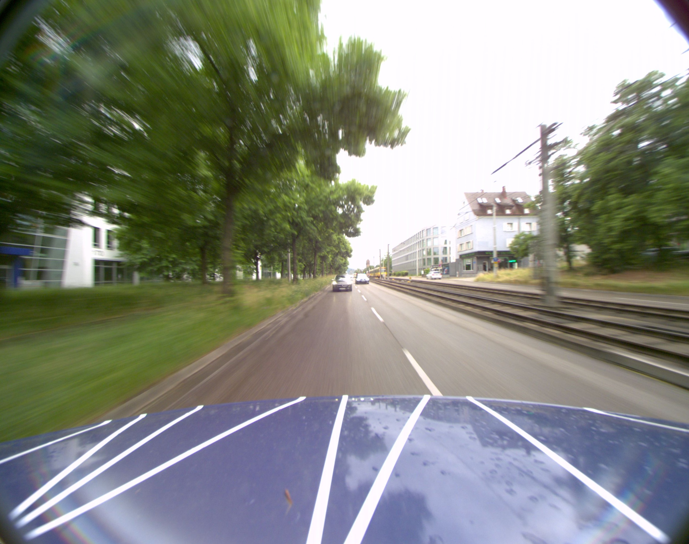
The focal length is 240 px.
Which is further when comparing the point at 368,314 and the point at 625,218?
the point at 625,218

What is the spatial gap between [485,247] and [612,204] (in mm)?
28637

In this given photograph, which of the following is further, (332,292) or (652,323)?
(332,292)

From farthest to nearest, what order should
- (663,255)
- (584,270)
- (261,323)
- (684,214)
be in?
(584,270)
(663,255)
(684,214)
(261,323)

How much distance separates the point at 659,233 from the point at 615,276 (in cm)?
442

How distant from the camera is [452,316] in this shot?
8.85 m

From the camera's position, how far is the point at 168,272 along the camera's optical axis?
25.6m

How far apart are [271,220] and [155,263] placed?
17876 millimetres

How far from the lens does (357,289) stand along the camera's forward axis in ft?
78.3

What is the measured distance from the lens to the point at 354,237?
738 inches

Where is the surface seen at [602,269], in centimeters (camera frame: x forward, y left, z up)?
(2042, -2166, 44)

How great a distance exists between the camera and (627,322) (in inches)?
296

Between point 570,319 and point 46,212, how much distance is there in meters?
18.3

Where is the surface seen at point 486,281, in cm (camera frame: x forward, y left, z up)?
(3305, -1924, -92)

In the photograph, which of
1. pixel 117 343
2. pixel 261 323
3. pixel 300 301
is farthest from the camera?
pixel 300 301

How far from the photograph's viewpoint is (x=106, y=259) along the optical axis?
26101mm

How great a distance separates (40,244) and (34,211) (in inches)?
1015

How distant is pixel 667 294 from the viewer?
45.7ft

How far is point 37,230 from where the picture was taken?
34.8 feet

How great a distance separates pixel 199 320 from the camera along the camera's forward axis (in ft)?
17.8

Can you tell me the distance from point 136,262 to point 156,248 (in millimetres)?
8129

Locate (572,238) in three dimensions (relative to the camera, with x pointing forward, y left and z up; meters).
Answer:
(21.63, -20.31, 3.22)

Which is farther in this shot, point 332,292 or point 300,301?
point 332,292
